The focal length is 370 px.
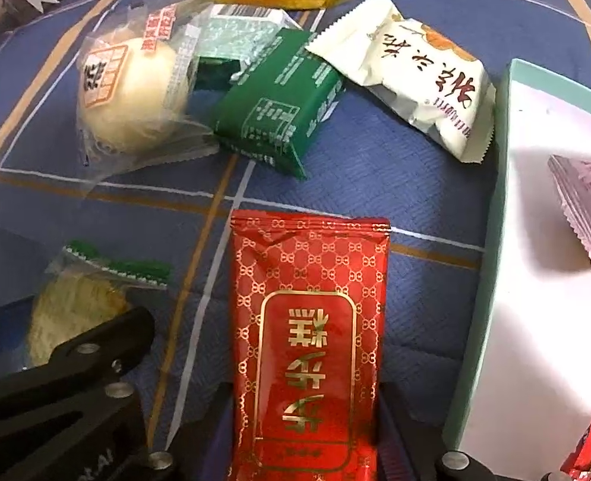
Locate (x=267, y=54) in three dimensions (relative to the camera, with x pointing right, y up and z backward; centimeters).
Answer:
(-1.3, 8.6, -15.3)

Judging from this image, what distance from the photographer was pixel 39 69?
0.242 meters

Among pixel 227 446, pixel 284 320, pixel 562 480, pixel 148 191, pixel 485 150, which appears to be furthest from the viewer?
pixel 148 191

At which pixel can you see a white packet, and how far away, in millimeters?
(415,72), 139 millimeters

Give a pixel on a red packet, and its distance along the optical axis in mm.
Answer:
[309,364], 108 mm

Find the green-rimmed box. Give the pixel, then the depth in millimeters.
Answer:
[497,210], 116 millimeters

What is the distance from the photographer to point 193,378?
4.93 inches

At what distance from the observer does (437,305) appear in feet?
0.407

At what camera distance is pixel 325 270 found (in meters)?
0.118

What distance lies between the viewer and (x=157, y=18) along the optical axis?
0.128 metres

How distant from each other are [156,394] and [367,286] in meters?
0.089

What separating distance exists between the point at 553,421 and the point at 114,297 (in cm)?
17.1

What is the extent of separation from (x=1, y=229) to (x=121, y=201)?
9.8cm

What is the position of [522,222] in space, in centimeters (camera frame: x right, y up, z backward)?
(9.2, 1.1, -13.0)

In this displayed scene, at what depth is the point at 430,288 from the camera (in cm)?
12.7

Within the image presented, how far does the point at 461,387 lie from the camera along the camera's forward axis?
10.3 cm

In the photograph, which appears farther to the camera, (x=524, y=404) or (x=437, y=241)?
(x=437, y=241)

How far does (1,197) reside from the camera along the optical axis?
0.604 ft

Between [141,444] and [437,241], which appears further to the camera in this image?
[437,241]

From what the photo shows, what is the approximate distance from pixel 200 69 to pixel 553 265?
18.4 cm
